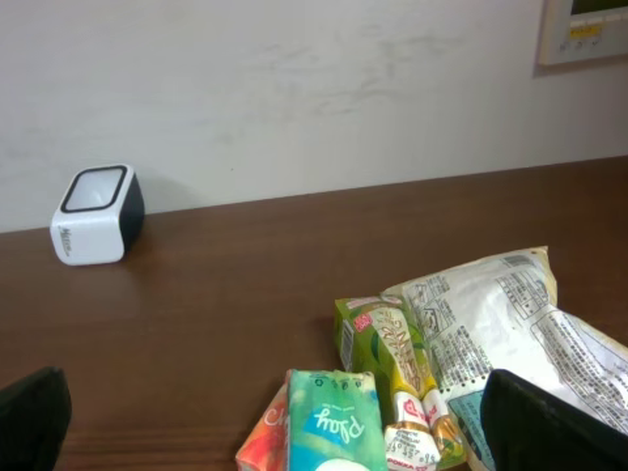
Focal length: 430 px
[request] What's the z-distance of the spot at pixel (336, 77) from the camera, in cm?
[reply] ~56.6 cm
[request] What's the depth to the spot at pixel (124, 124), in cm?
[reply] ~57.2 cm
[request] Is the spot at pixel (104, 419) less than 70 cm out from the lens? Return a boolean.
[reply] true
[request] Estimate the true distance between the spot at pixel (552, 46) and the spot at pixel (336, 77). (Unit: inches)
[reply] ~10.7 in
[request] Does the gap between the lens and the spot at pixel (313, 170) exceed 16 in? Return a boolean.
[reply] true
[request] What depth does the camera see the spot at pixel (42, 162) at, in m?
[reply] ~0.585 m
